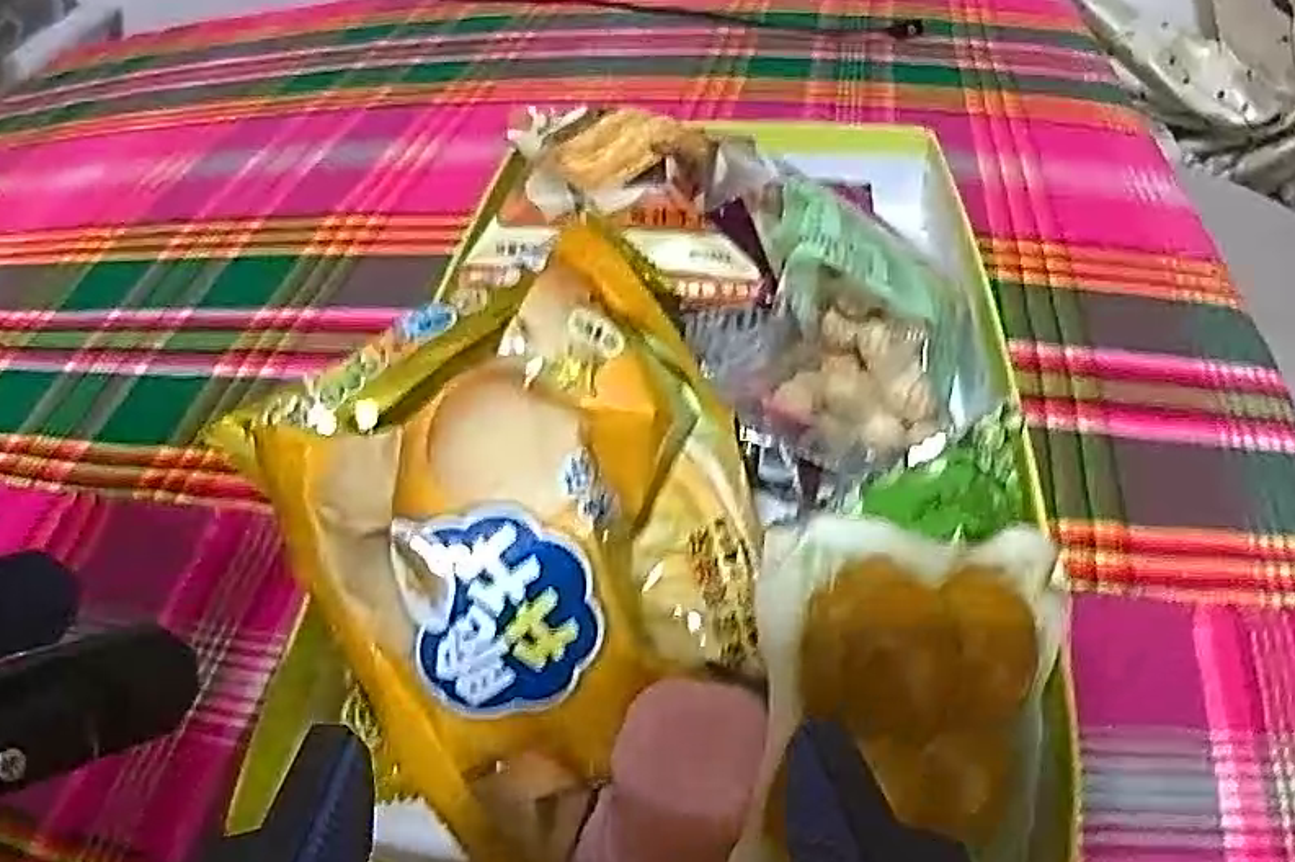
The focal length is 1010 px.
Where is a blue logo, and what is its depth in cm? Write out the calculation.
Location: (526, 554)
Edges: (484, 505), (522, 714)
Apparent size = sqrt((522 - 484)**2 + (714 - 505)**2) = 212 px
Actual size ~ 3.8 cm
Distance = focal length * actual size / apparent size = 1010 * 3.8 / 212 = 18.1 cm
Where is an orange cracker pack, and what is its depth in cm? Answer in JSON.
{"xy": [609, 160], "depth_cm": 29.1}
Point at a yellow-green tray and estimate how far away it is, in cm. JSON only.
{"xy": [1057, 815], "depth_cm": 15.4}
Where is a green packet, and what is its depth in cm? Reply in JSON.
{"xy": [951, 497], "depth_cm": 18.7}
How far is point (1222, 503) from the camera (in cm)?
23.4
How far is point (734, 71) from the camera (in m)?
0.470
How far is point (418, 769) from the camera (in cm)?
18.1
